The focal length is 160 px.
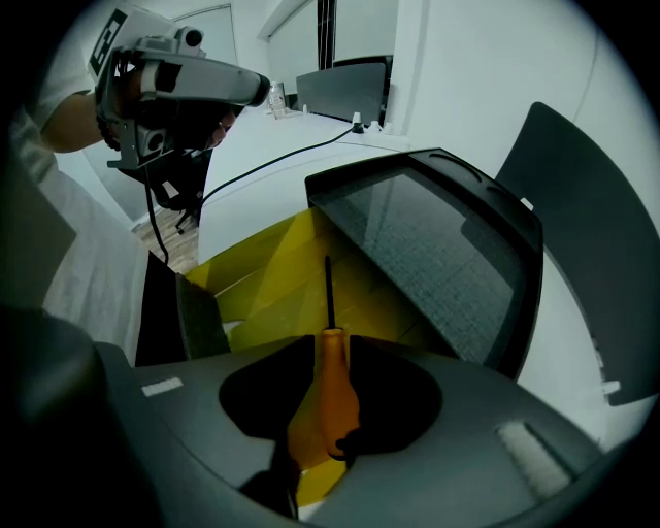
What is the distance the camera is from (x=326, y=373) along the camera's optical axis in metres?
0.10

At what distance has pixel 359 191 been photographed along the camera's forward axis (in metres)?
0.14

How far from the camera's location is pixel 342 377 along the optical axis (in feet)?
0.32

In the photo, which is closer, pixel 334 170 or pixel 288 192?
pixel 334 170

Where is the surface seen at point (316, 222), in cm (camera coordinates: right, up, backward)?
(-1.7, 4.2, -16.3)

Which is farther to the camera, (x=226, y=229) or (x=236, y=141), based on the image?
(x=236, y=141)

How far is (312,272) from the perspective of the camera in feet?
0.53

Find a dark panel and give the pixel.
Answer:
[587, 237]

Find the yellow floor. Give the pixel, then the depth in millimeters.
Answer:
[267,278], 158 millimeters

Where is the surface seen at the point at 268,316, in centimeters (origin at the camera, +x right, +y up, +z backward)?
(-6.0, -5.2, -13.9)

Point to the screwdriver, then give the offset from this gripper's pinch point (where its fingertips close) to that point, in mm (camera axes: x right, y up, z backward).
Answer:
(328,382), offset (5, -36, 8)

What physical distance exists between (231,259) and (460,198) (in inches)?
9.80

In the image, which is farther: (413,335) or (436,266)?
(413,335)

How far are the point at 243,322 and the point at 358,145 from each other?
0.48 meters

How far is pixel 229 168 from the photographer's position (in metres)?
0.33

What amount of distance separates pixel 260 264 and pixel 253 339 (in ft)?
0.25

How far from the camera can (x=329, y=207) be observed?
131 mm

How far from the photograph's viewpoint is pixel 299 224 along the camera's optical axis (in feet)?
0.50

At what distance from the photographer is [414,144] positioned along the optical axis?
0.45 m

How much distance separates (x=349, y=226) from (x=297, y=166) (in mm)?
274
